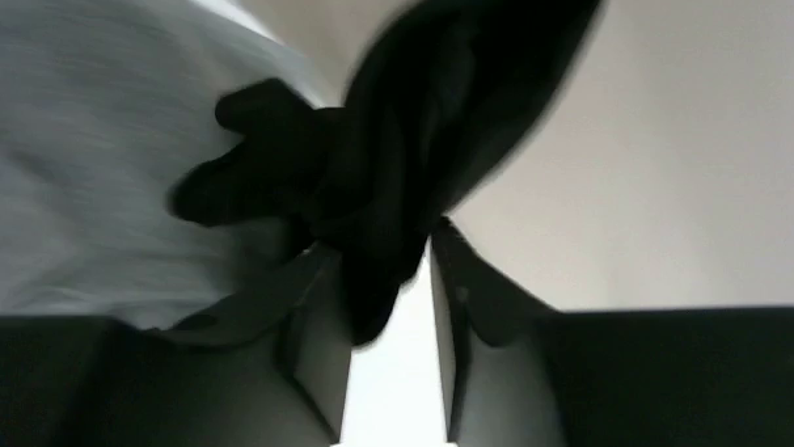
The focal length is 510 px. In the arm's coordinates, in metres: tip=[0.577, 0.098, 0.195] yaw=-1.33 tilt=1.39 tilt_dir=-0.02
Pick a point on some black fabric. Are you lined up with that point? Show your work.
Black fabric: pixel (459, 77)
Spot straight below the gripper: (145, 273)
Error right in the image ≈ -0.026 m, after correcting for the viewing angle (in raw pixels, the point is right of the landing spot)
Error up in the image ≈ 0.023 m
Image right, in the arm's axes = (cos(yaw), sin(yaw)) = (cos(-1.33), sin(-1.33)) = (0.238, -0.971)
Image up, in the arm's axes = (-sin(yaw), cos(yaw)) = (0.971, 0.238)
Move = error right * image right + error up * image up = -0.026 * (0.238, -0.971) + 0.023 * (0.971, 0.238) = (0.016, 0.031) m
Goal = tip + move = (0.577, 0.098) + (0.016, 0.031) = (0.593, 0.129) m
Distance to move = sqrt(0.016^2 + 0.031^2) = 0.035 m
Lined up (within 0.02 m)? 0.035 >= 0.02, so no
